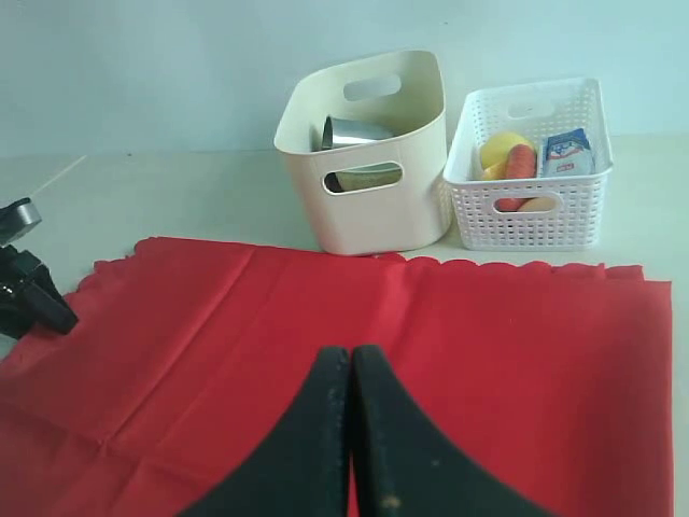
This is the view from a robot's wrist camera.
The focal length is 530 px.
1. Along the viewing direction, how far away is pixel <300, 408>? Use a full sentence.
From the lens, pixel <300, 408> is about 8.9 cm away.
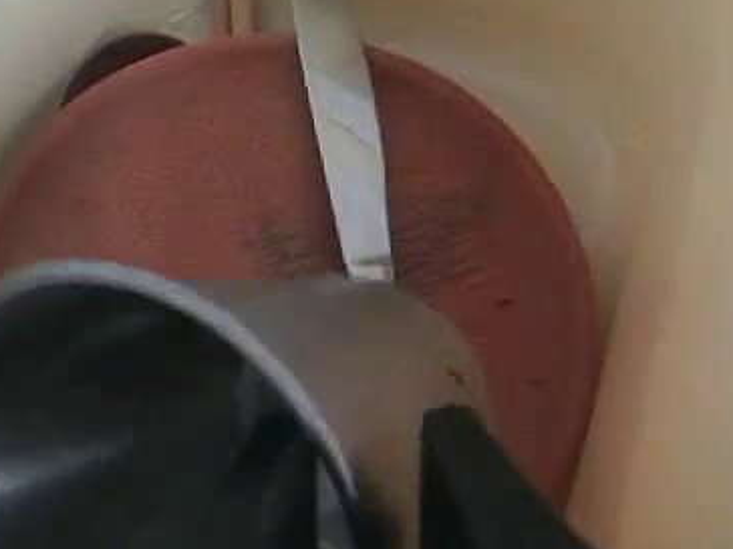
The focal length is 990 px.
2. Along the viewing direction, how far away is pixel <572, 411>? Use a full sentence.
From the lens, pixel <572, 411> is about 21.9 cm away.
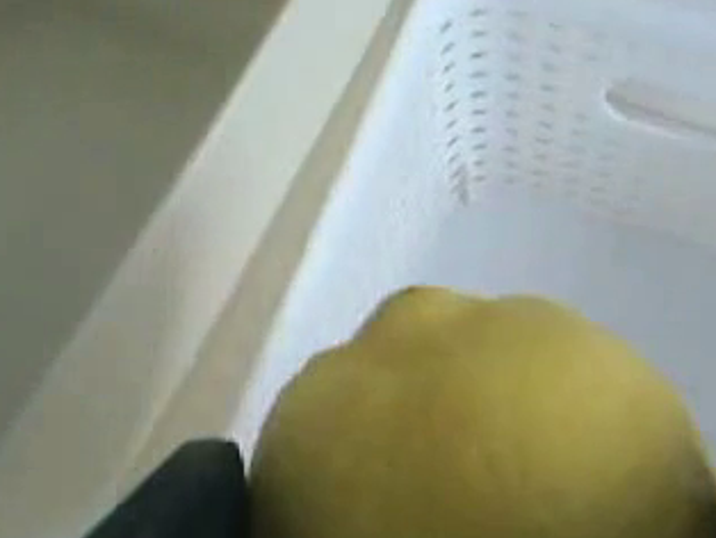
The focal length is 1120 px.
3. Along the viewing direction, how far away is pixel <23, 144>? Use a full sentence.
From the lens, pixel <23, 144> is about 34.5 cm away.
